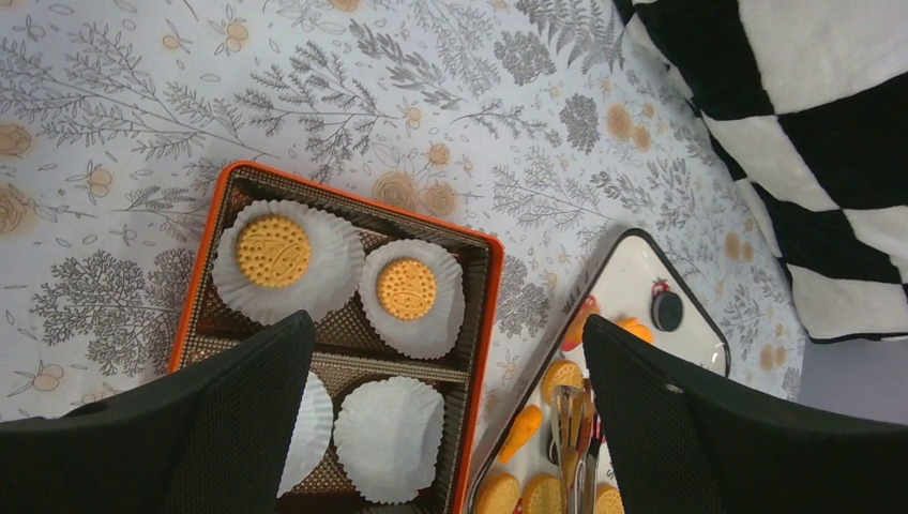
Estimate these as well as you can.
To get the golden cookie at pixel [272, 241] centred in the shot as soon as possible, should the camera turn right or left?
left
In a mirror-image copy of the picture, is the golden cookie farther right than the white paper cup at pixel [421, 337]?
yes
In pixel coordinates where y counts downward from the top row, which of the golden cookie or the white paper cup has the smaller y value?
the golden cookie
